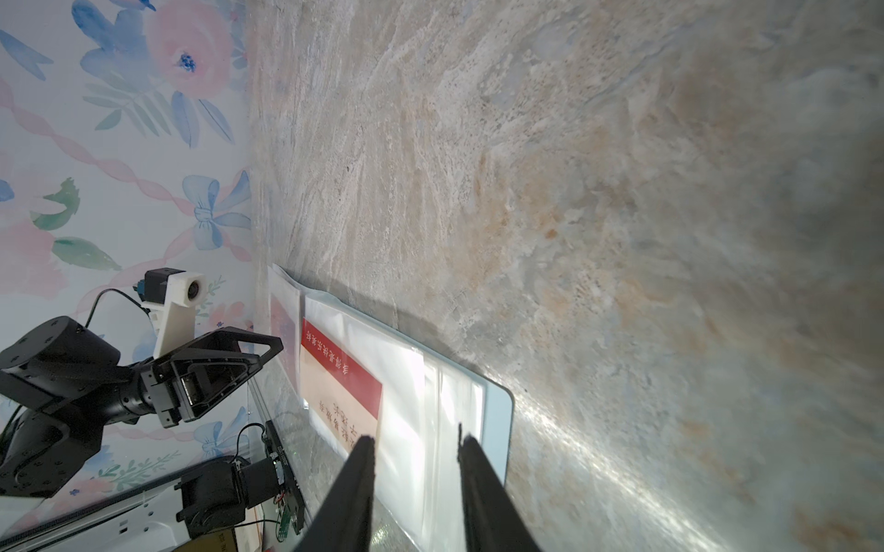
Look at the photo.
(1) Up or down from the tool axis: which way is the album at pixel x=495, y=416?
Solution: down
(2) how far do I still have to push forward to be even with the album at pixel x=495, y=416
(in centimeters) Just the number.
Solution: 6.4
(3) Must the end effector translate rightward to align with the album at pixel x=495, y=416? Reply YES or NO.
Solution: YES
